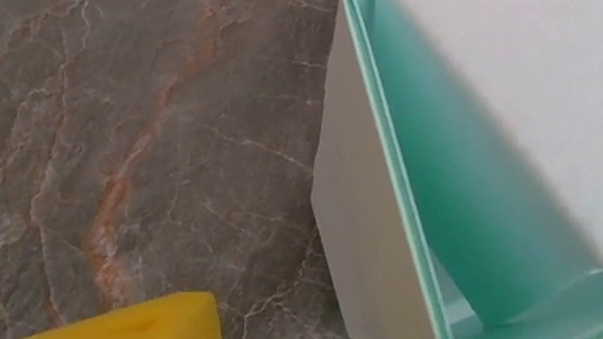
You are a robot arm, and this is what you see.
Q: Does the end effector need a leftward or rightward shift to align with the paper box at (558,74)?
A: right
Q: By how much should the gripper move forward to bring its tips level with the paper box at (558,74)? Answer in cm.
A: about 0.5 centimetres
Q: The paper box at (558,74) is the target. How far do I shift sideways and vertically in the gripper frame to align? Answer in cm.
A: 2.1 centimetres right and 3.9 centimetres up
